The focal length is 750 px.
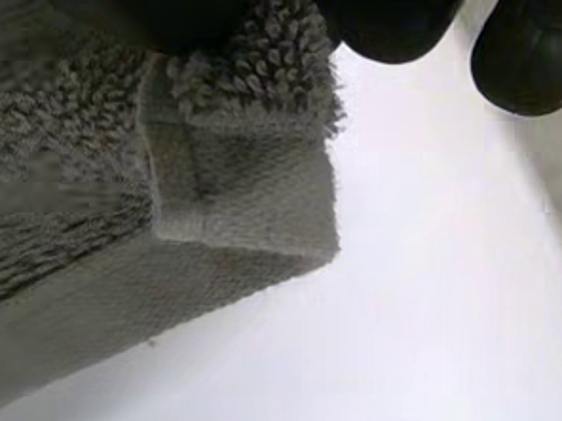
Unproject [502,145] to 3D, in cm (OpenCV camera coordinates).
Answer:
(18.0, -5.4, 60.5)

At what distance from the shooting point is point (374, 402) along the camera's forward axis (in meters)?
0.383

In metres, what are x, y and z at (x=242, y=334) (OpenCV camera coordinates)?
(-0.017, 0.054, 0.343)

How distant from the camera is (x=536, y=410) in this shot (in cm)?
48.3

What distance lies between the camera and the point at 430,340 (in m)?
0.434

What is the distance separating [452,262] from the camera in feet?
1.593

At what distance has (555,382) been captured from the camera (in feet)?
1.689

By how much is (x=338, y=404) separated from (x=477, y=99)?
333 millimetres

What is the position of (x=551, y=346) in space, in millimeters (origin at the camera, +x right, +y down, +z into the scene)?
(188, 93, 531)

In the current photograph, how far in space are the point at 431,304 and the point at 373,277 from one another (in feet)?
0.165

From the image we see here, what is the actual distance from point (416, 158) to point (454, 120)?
7.9 cm

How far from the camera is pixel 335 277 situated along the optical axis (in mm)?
400

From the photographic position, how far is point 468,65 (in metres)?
0.619

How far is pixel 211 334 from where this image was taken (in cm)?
33.1

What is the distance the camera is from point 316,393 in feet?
1.175

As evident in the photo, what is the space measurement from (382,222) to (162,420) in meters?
0.198

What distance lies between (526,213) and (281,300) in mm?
293
